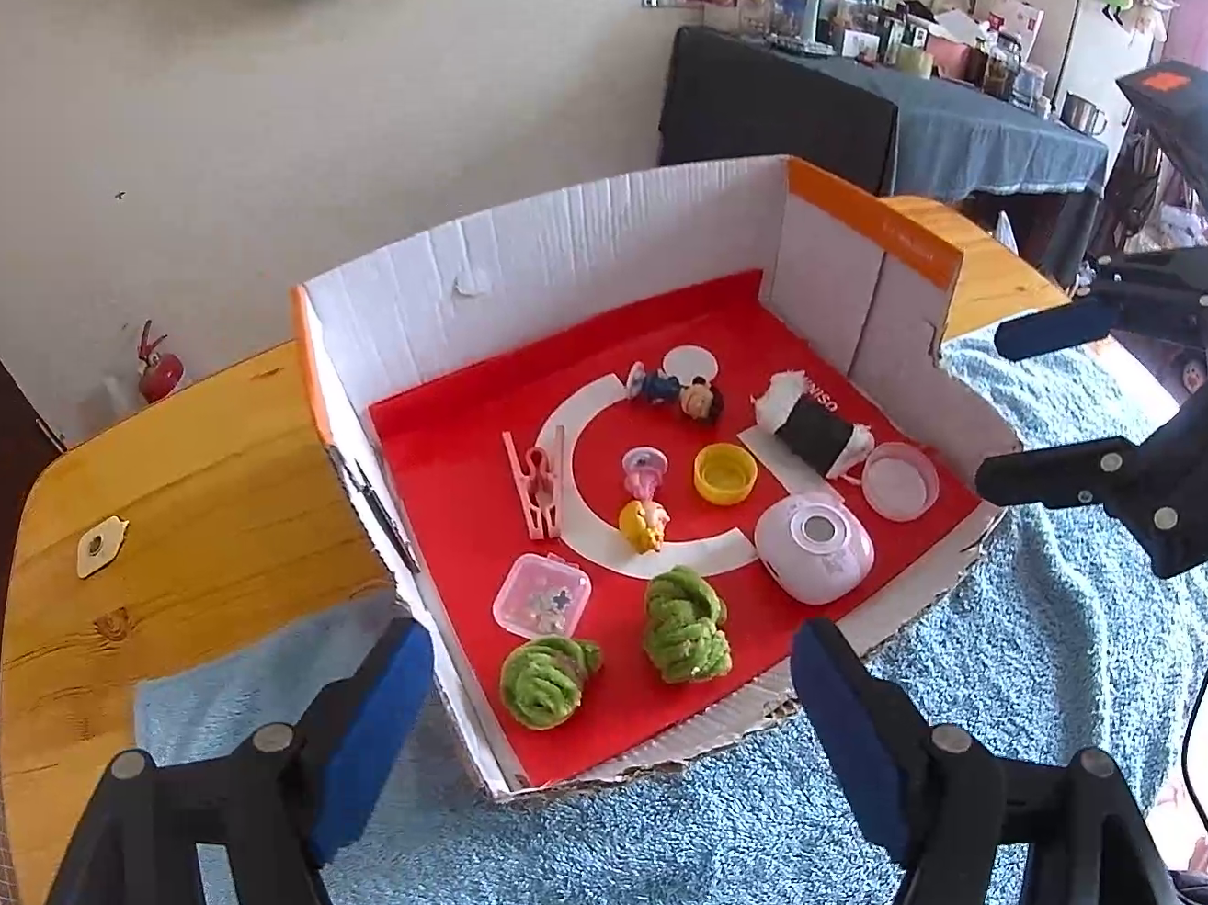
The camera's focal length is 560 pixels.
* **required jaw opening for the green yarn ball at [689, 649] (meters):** 0.030
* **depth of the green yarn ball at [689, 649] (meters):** 0.188
